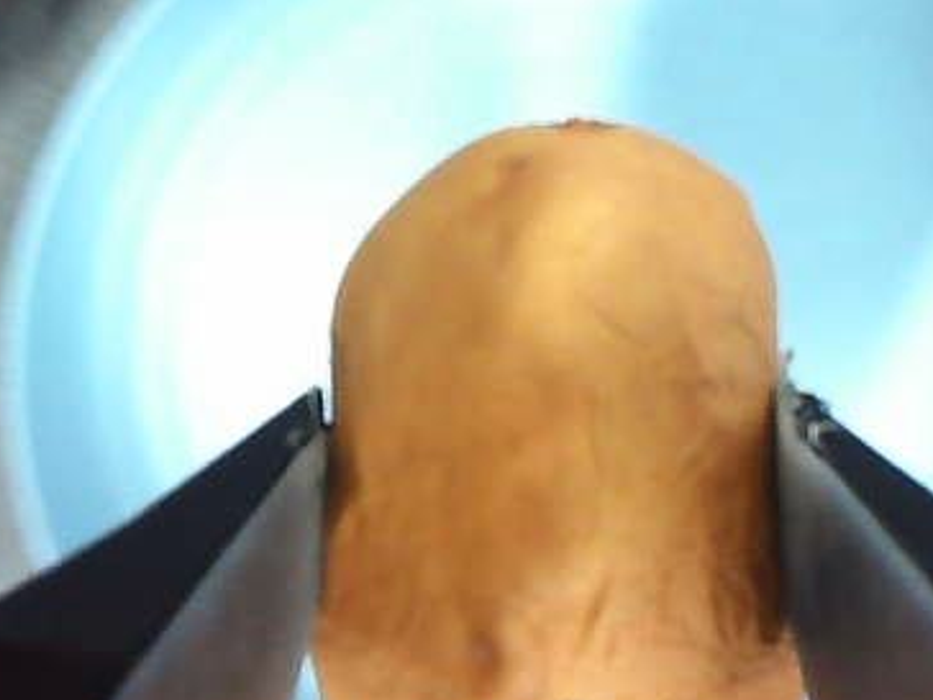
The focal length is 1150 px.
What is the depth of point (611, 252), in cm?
11.1
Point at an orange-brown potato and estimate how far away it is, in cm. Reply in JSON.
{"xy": [552, 532], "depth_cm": 10.3}
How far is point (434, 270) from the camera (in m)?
0.114
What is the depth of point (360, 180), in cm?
21.8
